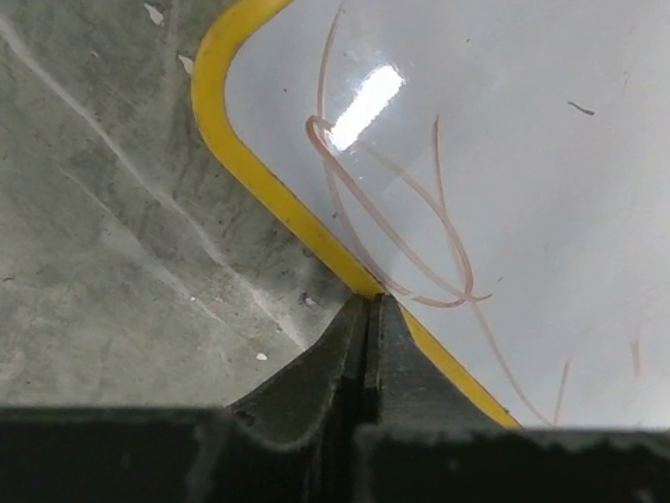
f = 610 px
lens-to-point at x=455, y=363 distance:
172 millimetres
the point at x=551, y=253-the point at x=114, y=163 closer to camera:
the point at x=114, y=163
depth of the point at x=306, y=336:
158 millimetres
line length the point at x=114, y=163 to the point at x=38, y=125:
15 millimetres
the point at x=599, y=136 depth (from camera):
139 millimetres
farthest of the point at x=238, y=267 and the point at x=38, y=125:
the point at x=238, y=267
